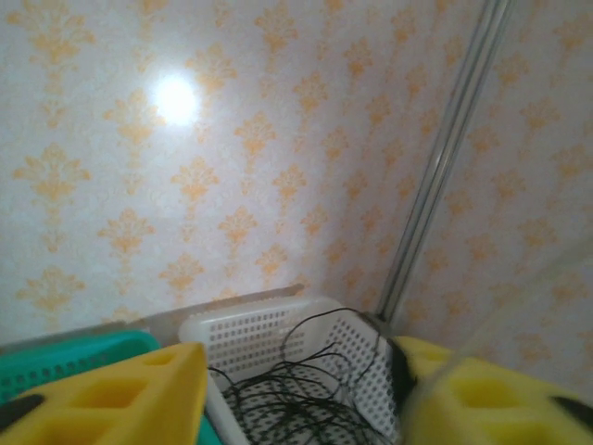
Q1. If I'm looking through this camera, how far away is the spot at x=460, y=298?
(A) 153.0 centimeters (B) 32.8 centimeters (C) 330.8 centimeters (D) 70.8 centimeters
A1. (D)

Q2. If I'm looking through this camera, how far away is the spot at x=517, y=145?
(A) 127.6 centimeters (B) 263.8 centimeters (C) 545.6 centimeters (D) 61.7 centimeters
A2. (D)

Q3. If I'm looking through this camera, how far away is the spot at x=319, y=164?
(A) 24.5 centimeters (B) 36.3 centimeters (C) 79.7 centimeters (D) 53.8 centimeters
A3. (D)

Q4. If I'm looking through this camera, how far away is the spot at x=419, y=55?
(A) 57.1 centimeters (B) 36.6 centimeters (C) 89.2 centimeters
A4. (A)

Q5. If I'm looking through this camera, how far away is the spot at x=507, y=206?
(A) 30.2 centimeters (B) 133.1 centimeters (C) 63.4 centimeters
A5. (C)

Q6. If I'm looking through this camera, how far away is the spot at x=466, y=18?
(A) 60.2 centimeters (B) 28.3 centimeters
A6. (A)

